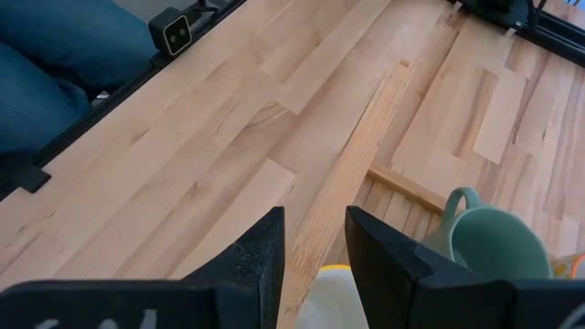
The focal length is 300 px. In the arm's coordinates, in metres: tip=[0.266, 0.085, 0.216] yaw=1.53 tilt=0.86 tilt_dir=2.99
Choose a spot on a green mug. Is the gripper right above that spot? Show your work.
Green mug: pixel (482, 238)
Where the gripper would land: (293, 254)
Gap right in the picture ≈ 0.207 m
Gap up in the picture ≈ 0.041 m
Picture right, in the arm's axes = (cos(yaw), sin(yaw)) = (cos(1.53), sin(1.53)) = (0.041, 0.999)
Picture up, in the arm's axes = (-sin(yaw), cos(yaw)) = (-0.999, 0.041)
Move = gap right · picture right + gap up · picture up = 0.207 · (0.041, 0.999) + 0.041 · (-0.999, 0.041) = (-0.032, 0.208) m
Target = tip + move = (0.266, 0.085) + (-0.032, 0.208) = (0.234, 0.293) m
Length of the move = √((-0.032)² + 0.208²) = 0.210 m
Lined up (within 0.02 m)? 0.210 ≥ 0.02, so no
